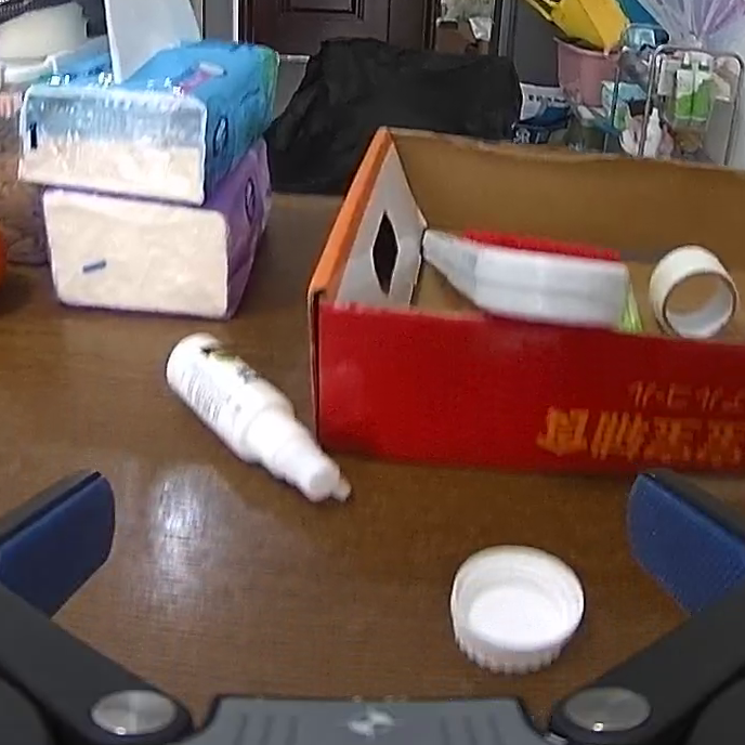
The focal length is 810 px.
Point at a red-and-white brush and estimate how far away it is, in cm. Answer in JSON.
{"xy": [528, 269], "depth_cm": 26.4}
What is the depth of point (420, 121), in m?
1.717
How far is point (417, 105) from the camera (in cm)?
171.3
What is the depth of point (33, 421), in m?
0.331
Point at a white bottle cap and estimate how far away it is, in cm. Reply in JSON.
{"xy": [517, 610], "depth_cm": 23.5}
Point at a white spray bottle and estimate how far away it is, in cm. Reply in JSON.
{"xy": [255, 417], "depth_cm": 30.5}
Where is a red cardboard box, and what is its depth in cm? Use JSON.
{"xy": [681, 421], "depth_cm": 29.7}
